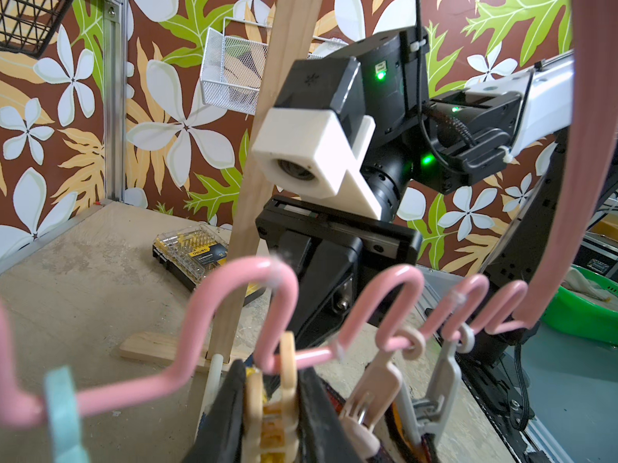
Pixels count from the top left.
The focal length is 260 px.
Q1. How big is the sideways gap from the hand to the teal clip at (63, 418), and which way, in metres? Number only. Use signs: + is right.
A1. -0.041

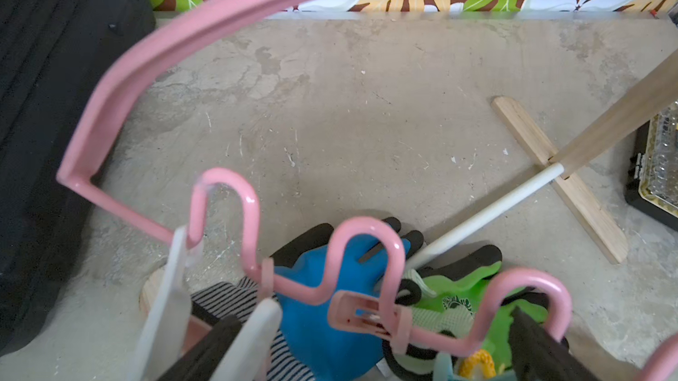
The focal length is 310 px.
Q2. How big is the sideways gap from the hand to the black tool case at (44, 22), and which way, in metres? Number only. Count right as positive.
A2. -0.327

